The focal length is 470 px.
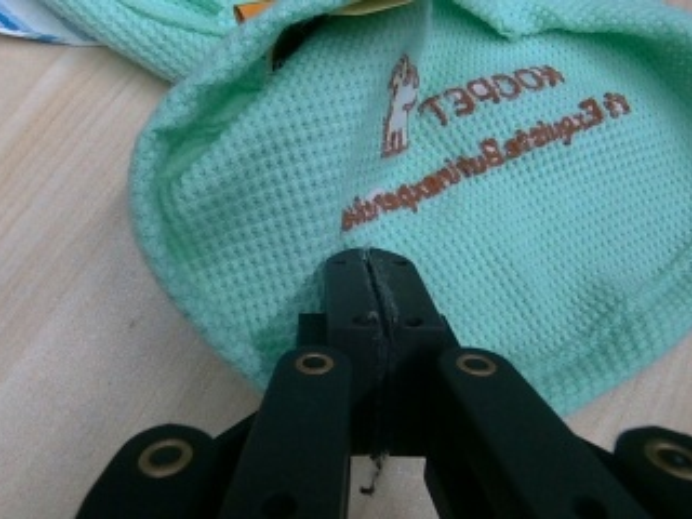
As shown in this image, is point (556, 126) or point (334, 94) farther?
point (556, 126)

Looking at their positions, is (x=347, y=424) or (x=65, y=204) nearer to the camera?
(x=347, y=424)

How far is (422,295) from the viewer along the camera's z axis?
86mm

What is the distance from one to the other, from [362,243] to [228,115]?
38 millimetres

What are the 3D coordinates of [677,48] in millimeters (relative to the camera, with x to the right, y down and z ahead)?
(84, -53, 122)

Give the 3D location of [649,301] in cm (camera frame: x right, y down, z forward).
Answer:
(7.9, 1.1, 12.5)

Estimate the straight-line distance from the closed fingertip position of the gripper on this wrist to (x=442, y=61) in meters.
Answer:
0.059

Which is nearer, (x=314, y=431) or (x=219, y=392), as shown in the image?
(x=314, y=431)

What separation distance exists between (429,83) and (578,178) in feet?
0.139

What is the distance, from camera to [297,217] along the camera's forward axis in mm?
92

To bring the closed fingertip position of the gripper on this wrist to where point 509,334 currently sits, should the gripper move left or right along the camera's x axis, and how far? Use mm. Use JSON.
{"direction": "right", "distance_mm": 29}

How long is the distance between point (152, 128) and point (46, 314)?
5.2 centimetres

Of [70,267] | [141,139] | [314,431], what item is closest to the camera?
[314,431]

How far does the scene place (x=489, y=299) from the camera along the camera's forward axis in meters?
0.099

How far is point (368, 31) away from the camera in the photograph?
100mm

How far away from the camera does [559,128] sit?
11.6 centimetres

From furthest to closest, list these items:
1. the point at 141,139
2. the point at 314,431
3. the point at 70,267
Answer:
the point at 70,267 > the point at 141,139 > the point at 314,431

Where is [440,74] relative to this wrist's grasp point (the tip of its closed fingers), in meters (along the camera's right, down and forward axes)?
(0.018, -0.052, 0.003)

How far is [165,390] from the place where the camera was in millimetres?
102

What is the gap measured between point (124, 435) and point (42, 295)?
0.123 feet

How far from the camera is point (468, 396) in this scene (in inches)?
2.57

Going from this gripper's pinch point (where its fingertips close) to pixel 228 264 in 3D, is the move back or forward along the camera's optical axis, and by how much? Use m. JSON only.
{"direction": "back", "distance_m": 0.022}

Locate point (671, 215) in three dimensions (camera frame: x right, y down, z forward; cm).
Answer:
(8.0, -1.1, 11.8)

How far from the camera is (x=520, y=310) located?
0.099 metres

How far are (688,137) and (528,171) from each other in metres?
0.053

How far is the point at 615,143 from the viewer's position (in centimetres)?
12.0

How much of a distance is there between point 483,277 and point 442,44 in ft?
0.205
